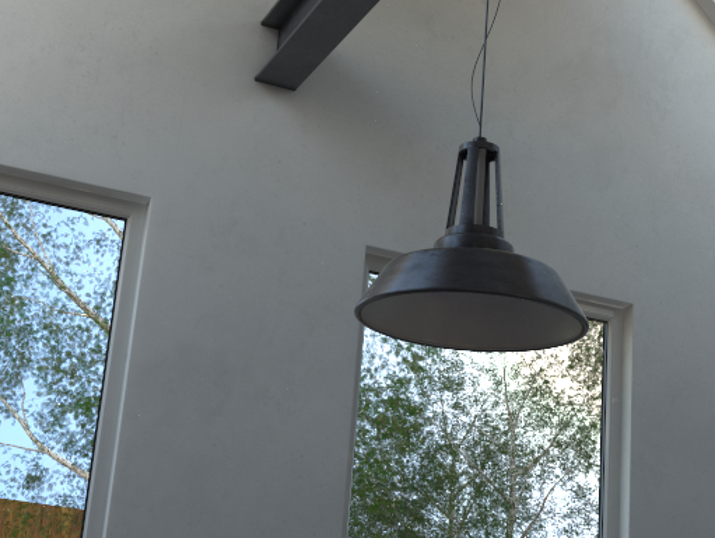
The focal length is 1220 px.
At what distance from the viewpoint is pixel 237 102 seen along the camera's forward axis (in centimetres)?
378

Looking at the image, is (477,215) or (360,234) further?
(360,234)

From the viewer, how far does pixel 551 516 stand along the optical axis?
395 centimetres

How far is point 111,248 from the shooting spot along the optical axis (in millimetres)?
3597

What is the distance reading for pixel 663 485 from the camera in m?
4.06

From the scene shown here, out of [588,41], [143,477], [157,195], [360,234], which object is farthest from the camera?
[588,41]

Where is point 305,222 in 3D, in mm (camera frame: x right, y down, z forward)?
(-162, -144, 3773)

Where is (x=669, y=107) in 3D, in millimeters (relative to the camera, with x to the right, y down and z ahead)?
(1108, -574, 4458)

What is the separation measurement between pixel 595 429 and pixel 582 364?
0.22 metres

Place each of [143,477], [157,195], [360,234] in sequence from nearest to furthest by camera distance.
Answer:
[143,477]
[157,195]
[360,234]

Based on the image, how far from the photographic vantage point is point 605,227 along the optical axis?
4.22m

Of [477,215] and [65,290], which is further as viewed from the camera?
[65,290]

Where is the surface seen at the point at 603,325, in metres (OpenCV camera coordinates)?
(0.82, 0.19, 4.21)

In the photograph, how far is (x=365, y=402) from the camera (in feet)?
12.4

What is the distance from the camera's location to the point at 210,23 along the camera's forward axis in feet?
12.5

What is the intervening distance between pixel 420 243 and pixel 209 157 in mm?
729

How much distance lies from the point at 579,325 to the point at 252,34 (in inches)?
75.4

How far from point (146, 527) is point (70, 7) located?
1548mm

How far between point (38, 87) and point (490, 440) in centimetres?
177

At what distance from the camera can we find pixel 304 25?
3.46 metres

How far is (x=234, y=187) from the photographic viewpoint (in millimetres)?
3705

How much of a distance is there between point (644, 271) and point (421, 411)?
967 mm

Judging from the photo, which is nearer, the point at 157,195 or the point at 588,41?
the point at 157,195
